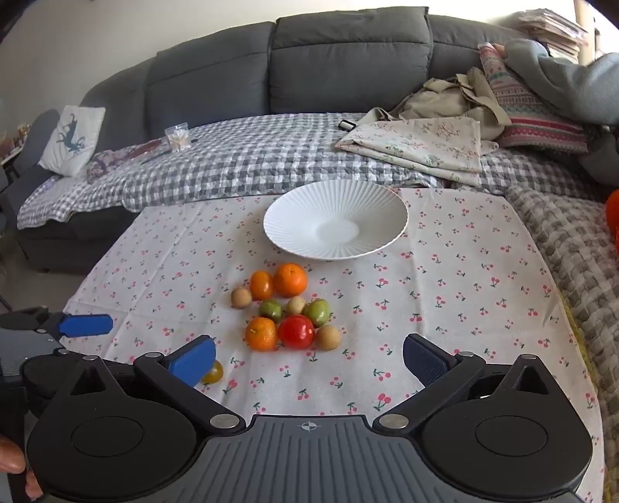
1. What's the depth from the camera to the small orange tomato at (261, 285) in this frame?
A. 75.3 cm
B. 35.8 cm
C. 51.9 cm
B. 35.8 cm
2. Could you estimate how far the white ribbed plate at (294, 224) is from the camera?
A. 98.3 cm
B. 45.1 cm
B. 45.1 cm
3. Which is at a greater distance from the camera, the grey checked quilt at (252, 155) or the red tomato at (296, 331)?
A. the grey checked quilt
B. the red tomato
A. the grey checked quilt
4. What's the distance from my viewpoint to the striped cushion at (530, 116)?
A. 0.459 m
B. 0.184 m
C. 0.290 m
A. 0.459 m
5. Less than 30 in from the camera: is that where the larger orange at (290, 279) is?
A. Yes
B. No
A. Yes
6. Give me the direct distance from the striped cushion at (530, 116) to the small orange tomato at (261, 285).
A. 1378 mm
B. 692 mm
B. 692 mm
